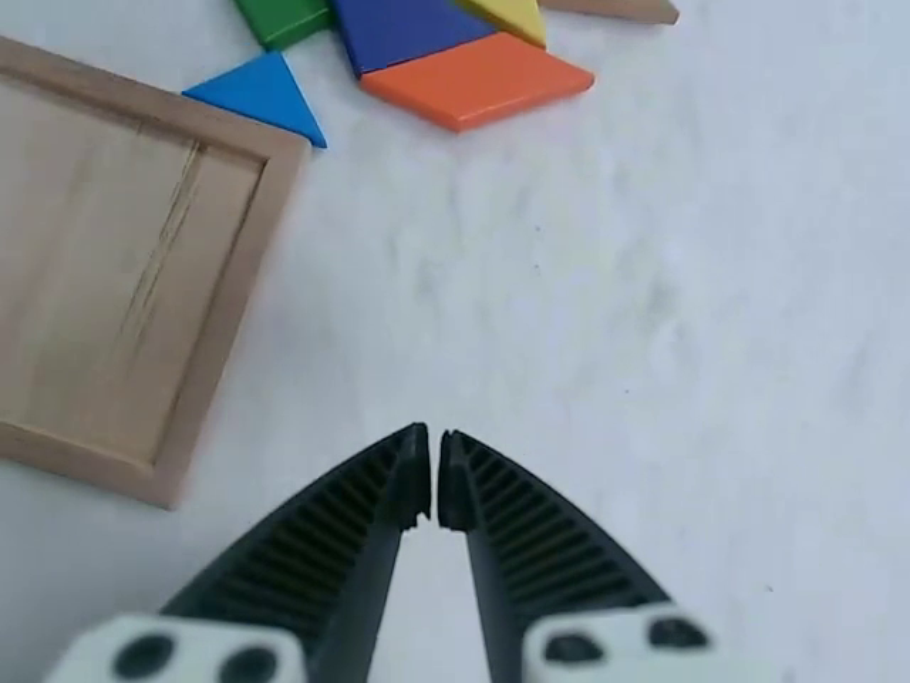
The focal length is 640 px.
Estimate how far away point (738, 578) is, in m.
0.197
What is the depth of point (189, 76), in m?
0.209
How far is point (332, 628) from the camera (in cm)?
7.9
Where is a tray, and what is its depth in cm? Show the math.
Location: (229, 327)
Endpoints: (33, 466), (157, 88)
Apparent size = √((157 − 33)² + (466 − 88)²) = 398 px
Actual size ≈ 12.2 cm
Depth = focal length × actual size / apparent size = 640 × 12.2 / 398 = 19.6 cm
